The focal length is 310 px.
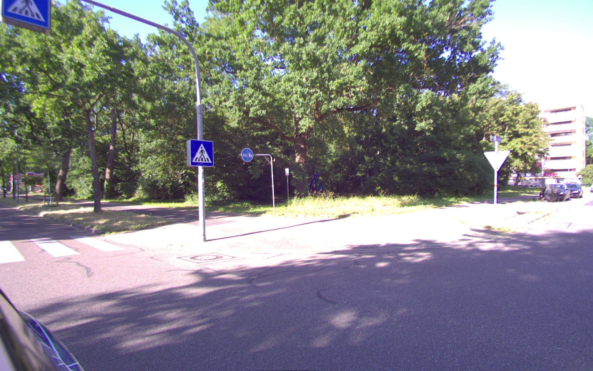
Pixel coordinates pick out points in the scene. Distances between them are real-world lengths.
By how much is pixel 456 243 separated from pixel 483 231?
261cm

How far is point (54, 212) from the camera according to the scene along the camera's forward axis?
20399mm

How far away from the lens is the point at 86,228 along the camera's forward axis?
40.4 ft

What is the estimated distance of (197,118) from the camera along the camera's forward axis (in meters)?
16.8

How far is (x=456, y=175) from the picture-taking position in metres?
26.3

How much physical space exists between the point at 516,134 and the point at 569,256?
40.0 meters

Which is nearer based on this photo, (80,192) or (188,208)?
(188,208)

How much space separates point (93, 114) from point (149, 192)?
1188 centimetres

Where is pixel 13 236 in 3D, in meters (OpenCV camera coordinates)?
(-9.43, 1.73, 10.43)

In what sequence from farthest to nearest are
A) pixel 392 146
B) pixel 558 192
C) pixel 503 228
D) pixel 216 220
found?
pixel 392 146
pixel 558 192
pixel 216 220
pixel 503 228

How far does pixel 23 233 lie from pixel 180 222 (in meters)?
5.50

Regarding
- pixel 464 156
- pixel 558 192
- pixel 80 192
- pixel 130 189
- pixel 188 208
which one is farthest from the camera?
pixel 80 192

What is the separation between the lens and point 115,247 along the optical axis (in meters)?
8.51

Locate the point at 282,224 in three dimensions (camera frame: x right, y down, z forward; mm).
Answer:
(-358, 1559, 12216)

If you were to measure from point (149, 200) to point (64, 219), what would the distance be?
12.8 meters

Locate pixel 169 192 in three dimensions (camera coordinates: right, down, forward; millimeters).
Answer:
(-11441, 736, 28886)

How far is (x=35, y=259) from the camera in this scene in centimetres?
684

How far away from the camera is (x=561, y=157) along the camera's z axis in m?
74.8

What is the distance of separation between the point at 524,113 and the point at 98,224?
42.4 m

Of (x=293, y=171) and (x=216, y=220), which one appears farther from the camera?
(x=293, y=171)

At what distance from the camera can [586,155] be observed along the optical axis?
7746 cm

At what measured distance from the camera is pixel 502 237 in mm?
9362

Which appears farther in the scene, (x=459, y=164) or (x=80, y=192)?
(x=80, y=192)
